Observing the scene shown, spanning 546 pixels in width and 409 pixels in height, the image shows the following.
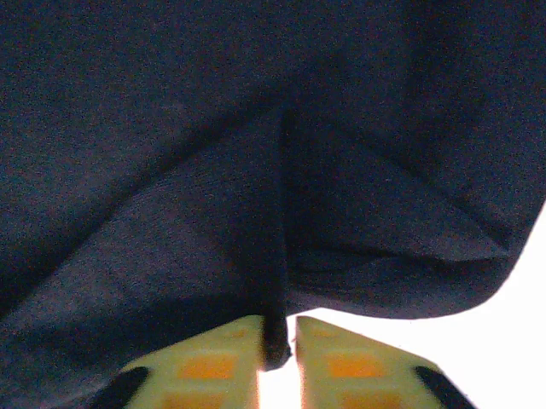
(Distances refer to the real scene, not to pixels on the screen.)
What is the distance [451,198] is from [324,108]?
53 millimetres

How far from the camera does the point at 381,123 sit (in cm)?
10.8

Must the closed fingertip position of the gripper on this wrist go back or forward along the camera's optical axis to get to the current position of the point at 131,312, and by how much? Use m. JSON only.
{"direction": "forward", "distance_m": 0.022}

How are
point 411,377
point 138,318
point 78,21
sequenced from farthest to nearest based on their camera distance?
point 138,318 > point 78,21 > point 411,377

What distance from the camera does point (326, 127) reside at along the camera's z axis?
10.7 cm

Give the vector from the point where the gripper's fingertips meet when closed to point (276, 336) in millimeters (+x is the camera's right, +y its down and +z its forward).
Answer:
(-1, 6, 12)

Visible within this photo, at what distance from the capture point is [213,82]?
0.10 metres

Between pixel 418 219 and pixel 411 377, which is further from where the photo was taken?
pixel 418 219

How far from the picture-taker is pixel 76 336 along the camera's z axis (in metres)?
0.12

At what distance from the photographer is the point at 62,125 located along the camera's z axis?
102mm

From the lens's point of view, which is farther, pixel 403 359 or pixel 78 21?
pixel 78 21

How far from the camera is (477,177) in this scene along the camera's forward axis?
4.31 inches

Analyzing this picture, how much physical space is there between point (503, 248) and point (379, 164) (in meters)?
0.06

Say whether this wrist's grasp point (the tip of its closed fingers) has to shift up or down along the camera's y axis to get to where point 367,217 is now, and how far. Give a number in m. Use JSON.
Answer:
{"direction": "up", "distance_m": 0.031}

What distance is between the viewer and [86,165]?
10.6 cm

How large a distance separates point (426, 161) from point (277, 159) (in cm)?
5.0

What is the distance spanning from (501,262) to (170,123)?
12.7cm

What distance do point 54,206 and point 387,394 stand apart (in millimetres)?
111

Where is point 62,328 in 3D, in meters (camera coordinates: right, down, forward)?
(-0.074, 0.042, 0.115)

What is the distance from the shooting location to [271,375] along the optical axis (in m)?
0.14

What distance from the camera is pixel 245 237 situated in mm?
108

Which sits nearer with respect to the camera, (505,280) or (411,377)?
(411,377)

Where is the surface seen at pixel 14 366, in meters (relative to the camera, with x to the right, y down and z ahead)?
(-0.091, 0.056, 0.116)

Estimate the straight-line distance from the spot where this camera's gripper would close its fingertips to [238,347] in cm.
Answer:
2.3

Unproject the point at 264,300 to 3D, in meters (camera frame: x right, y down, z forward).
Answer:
(-0.003, 0.030, 0.110)

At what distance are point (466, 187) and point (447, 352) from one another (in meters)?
0.07

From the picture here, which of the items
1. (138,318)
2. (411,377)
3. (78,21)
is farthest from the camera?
(138,318)
